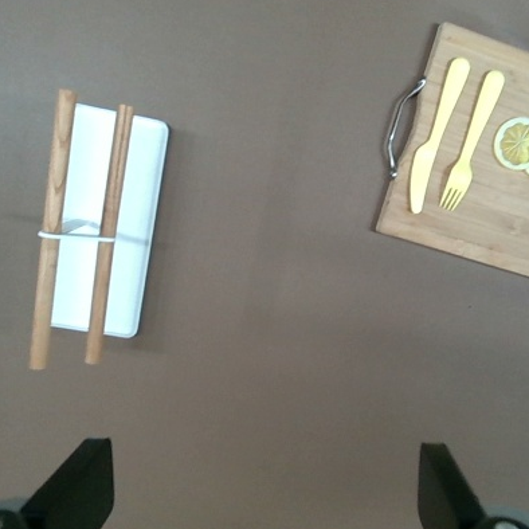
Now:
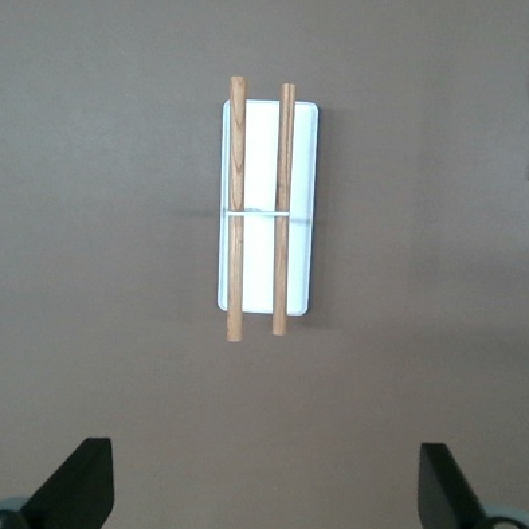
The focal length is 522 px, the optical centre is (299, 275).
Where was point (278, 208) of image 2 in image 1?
[103, 233]
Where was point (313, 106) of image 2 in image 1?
[163, 125]
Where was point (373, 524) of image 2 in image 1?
out of view
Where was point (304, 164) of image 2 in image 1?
[146, 184]
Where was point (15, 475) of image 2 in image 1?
out of view
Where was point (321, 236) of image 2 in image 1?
[159, 259]
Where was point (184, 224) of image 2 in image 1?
[9, 228]
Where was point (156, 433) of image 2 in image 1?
out of view
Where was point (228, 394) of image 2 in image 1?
[43, 411]
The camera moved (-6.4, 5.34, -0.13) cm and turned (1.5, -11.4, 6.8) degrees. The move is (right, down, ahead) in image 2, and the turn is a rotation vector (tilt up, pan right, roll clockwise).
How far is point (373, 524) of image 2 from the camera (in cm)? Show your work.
Match in image 1: out of view, so can't triangulate
Depth ~ 64.6 cm
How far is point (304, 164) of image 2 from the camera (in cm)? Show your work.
Match in image 1: (146, 184)
Lens distortion: small
Without the rotation = (146, 184) rotated by (-1.5, 11.4, -6.8) degrees = (246, 213)
Disparity in x = 246 - 304 = -58 px
Pixels from centre = 246 - 299 = -53 px
Depth = (focal length * move right - pixels from centre * move ahead) / disparity = (522 * (-6.4) - (-53) * (-0.13)) / (-58) = (-3340.8 - 6.89) / (-58) = -3347.69 / (-58) = 57.7 cm
